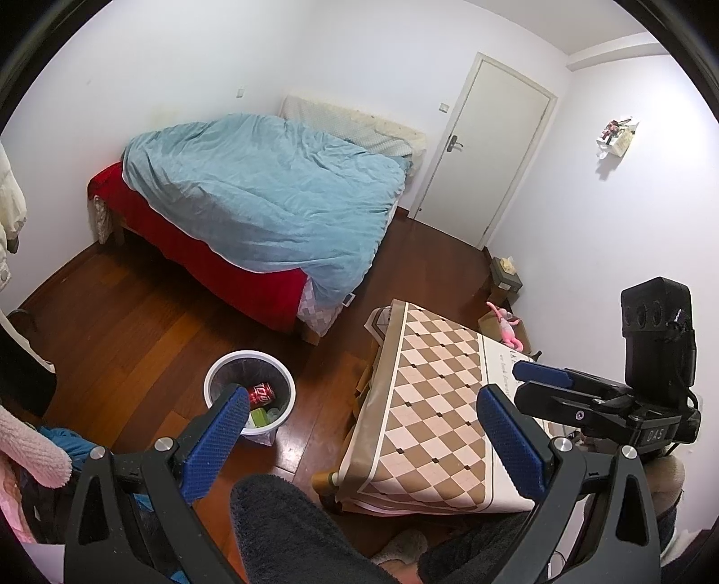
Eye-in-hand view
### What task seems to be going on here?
Possibly handling trash at a bin

### Say the depth of the surface at (502, 183). (in cm)
239 centimetres

### Find the distance between the shut door seen at (489, 148) and the camera. (in cm)
221 centimetres

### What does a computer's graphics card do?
It processes and produces the images shown on the screen.

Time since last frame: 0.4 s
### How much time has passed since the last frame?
0.4 s

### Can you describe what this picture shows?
Two black grippers with blue pads are held out in a white-walled bedroom with a bed, a wooden floor, a low table under a patterned cover and a closed door.

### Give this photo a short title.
Grippers in a bedroom

### What's the depth of the white waste bin seen at (211, 381) in this frame (cm)?
64 centimetres

